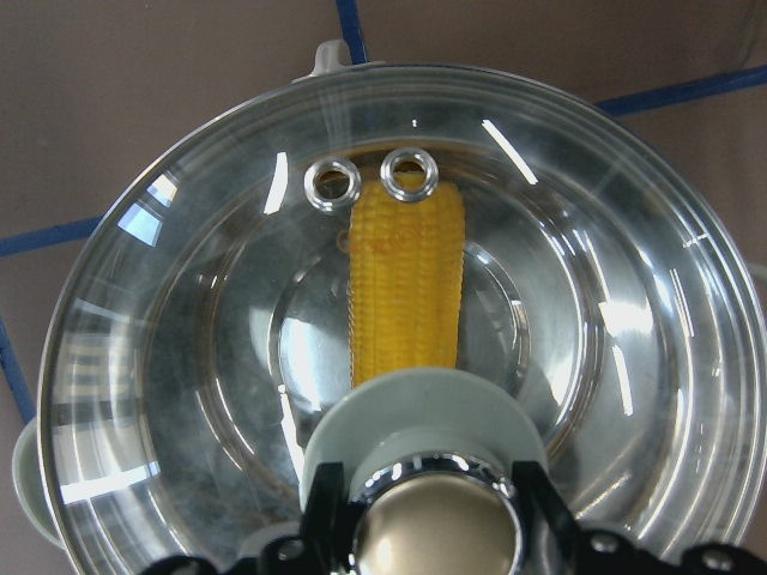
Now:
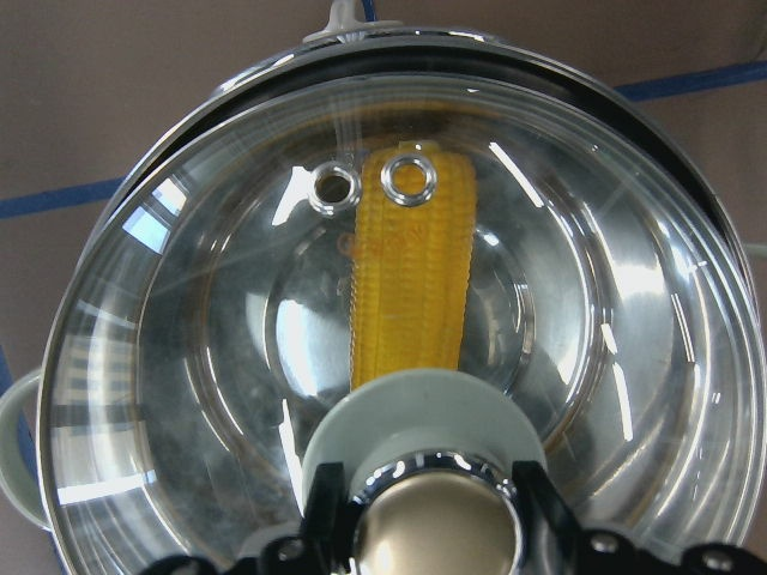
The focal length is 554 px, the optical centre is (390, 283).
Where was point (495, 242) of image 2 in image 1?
[486, 259]
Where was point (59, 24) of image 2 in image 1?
[63, 68]
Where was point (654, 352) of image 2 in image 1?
[639, 368]
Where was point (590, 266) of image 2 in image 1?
[581, 283]
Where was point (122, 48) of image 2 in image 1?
[123, 87]
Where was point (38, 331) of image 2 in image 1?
hidden
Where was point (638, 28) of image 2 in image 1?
[622, 43]
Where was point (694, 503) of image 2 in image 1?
[679, 516]
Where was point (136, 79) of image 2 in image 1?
[136, 116]
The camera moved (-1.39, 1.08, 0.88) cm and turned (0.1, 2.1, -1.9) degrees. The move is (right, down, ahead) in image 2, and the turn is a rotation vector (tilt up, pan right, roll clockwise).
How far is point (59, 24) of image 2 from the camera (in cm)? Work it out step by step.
Match in image 1: (63, 68)
Lens distortion: small
Without the rotation = (63, 68) rotated by (-0.1, -2.1, 1.9) degrees = (43, 53)
Parallax in y = 53 - 24 = 29 px
Pixels from centre = 53 - 283 = -230 px
Depth = (focal length * move down - pixels from centre * move ahead) / parallax = (554 * 1.08 - (-230) * 0.88) / 29 = (598.32 - (-202.4)) / 29 = 800.72 / 29 = 27.6 cm
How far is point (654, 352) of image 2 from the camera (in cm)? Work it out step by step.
Match in image 1: (639, 368)
Lens distortion: small
Without the rotation = (639, 368) rotated by (-0.1, -2.1, 1.9) degrees = (612, 375)
Parallax in x = 612 - 654 = -42 px
Pixels from centre = 612 - 390 = 222 px
Depth = (focal length * move right - pixels from centre * move ahead) / parallax = (554 * (-1.39) - 222 * 0.88) / (-42) = (-770.06 - 195.36) / (-42) = -965.42 / (-42) = 23.0 cm
